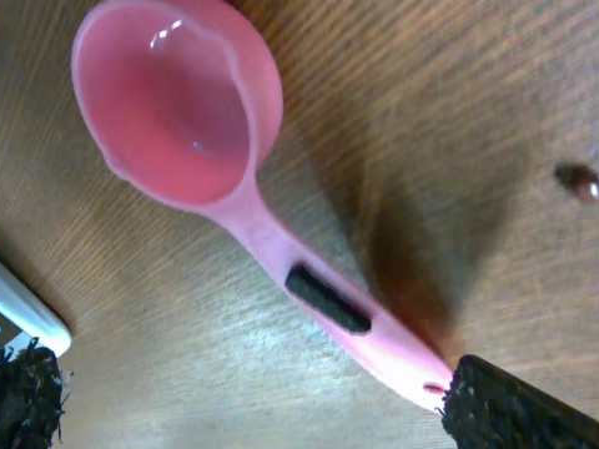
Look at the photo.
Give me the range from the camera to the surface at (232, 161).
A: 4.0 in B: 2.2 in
A: 4.0 in
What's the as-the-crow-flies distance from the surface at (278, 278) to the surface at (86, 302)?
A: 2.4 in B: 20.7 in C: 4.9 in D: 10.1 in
C: 4.9 in
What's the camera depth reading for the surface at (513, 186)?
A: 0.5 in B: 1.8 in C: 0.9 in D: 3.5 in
D: 3.5 in
